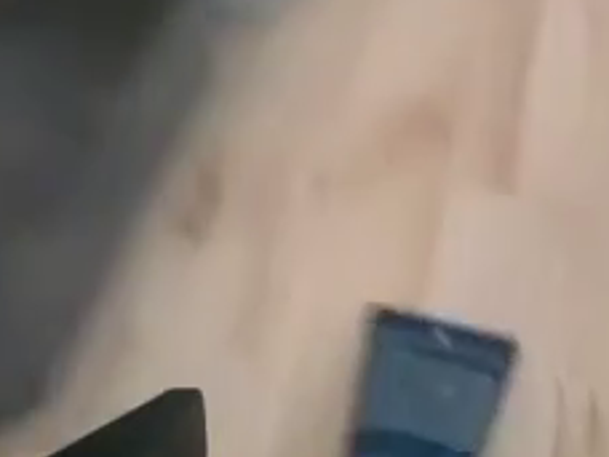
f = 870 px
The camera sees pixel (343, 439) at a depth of 24.8 centimetres.
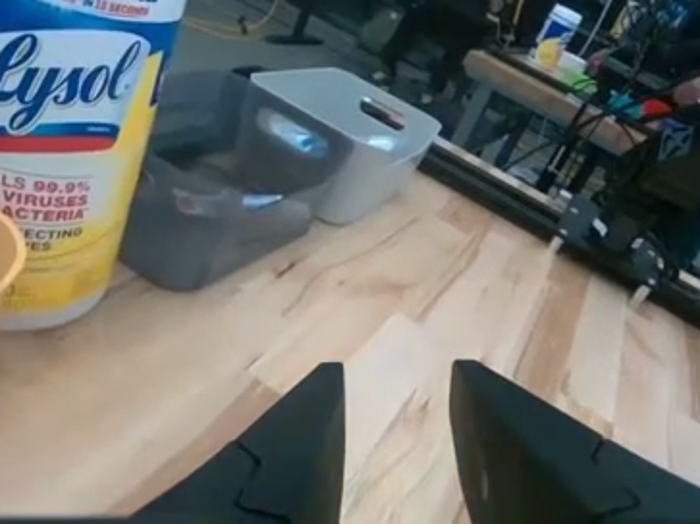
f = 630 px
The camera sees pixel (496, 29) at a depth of 379.0 centimetres.
